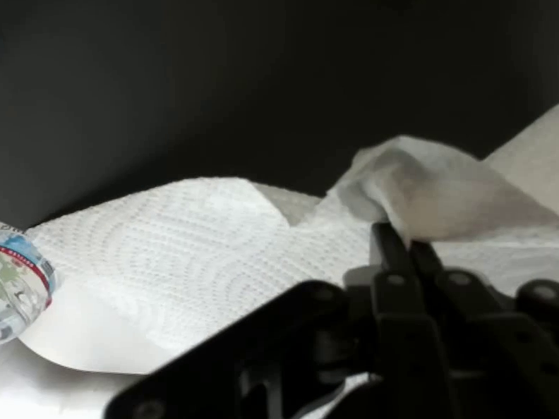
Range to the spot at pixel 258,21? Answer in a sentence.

The camera is separated from the spot at pixel 258,21 by 18.1 cm.

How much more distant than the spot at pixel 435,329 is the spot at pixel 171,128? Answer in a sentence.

Depth-wise, the spot at pixel 171,128 exceeds the spot at pixel 435,329 by 10.8 cm.

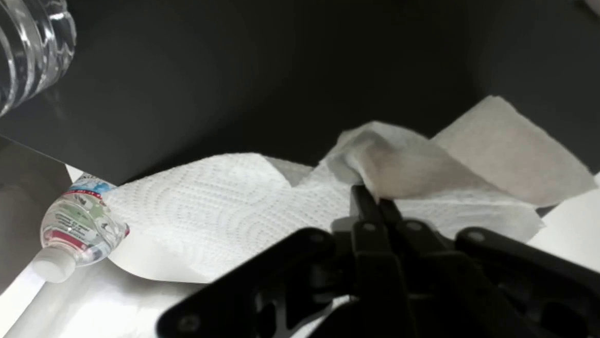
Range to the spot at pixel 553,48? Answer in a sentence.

The camera is separated from the spot at pixel 553,48 by 16.5 cm.

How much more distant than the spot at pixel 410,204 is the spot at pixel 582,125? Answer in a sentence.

Depth-wise, the spot at pixel 582,125 exceeds the spot at pixel 410,204 by 2.4 cm.

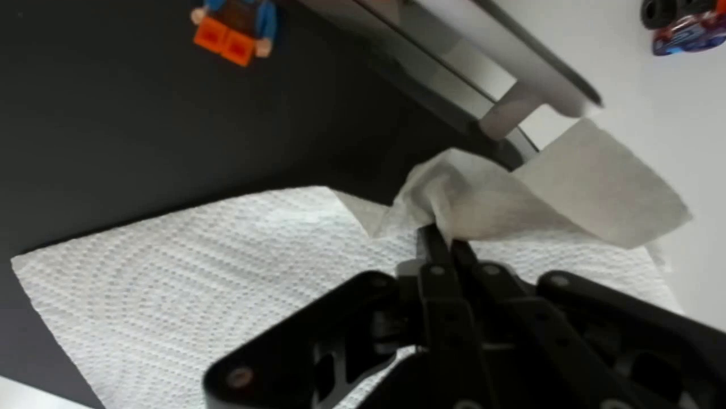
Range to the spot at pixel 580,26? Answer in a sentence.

The camera is separated from the spot at pixel 580,26 by 33.1 cm.

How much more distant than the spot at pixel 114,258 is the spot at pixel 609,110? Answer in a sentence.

Depth-wise, the spot at pixel 609,110 exceeds the spot at pixel 114,258 by 19.3 cm.

